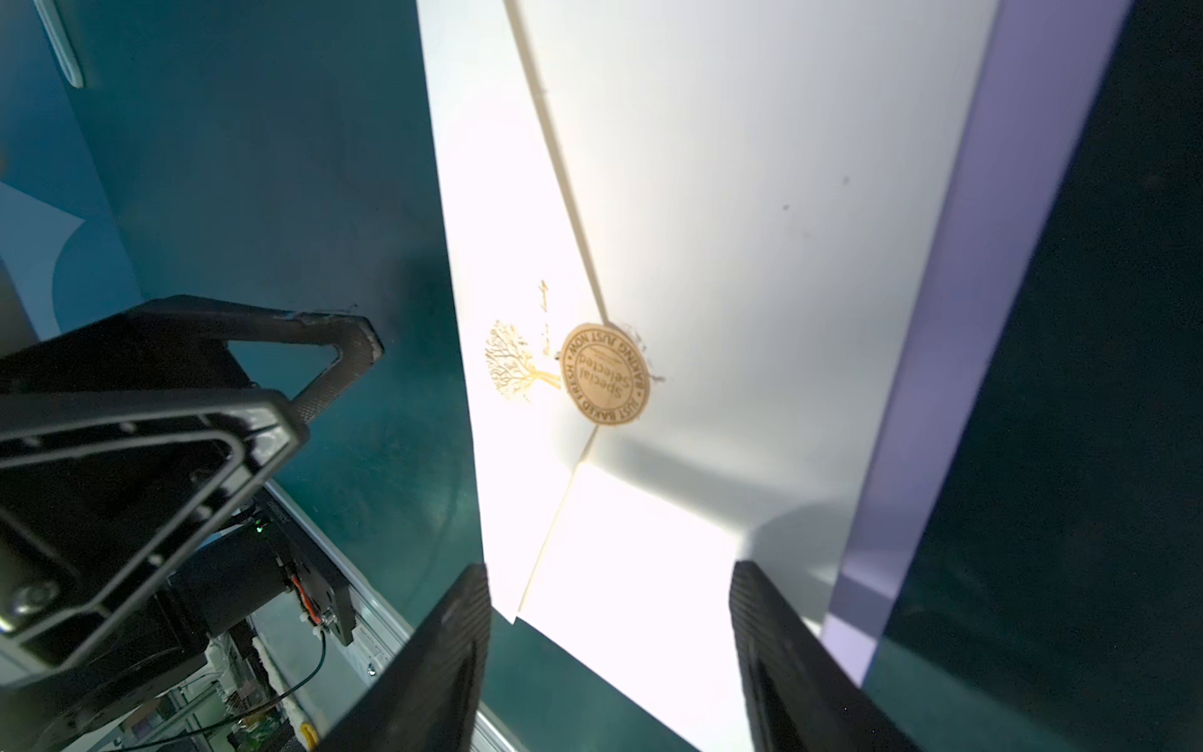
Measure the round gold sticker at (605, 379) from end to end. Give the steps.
True size ~ 2.6 cm
Endpoints: (587, 323), (621, 425)
Apparent size = sqrt((621 - 587)**2 + (425 - 323)**2) = 108 px
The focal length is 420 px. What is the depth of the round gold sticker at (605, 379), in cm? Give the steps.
Depth = focal length * true size / apparent size = 420 * 2.6 / 108 = 10.1 cm
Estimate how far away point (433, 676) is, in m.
0.069
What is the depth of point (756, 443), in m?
0.089
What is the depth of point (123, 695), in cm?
27.3
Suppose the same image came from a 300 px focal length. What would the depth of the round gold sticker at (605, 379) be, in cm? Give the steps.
Depth = focal length * true size / apparent size = 300 * 2.6 / 108 = 7.2 cm
